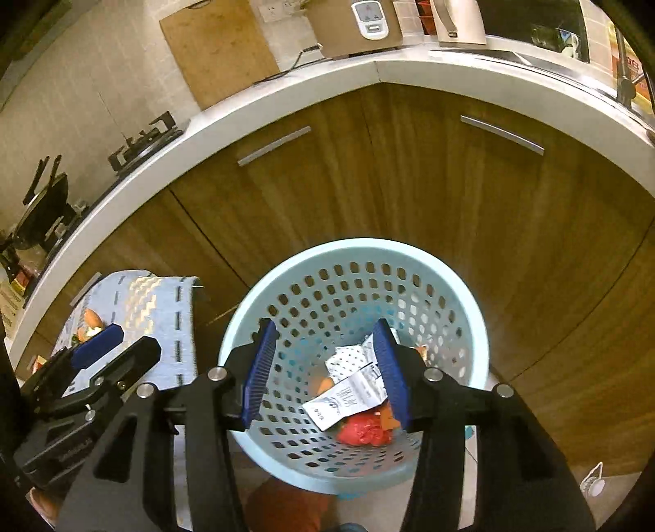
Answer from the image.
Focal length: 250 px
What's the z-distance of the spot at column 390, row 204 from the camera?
Roughly 62.4 centimeters.
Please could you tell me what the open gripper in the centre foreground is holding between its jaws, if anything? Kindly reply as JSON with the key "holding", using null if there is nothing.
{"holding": null}
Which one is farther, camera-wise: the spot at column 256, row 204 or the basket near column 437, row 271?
The spot at column 256, row 204.
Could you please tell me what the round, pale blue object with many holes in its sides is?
A plastic basket
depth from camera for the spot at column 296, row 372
Roughly 36.7 centimeters.
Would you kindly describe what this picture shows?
Open gripper jaws with blue pads are seen above a perforated plastic basket holding papers and some red and orange items, in a kitchen with curved wooden cabinets and a white countertop.
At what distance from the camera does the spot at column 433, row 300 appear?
Roughly 26.8 centimeters.
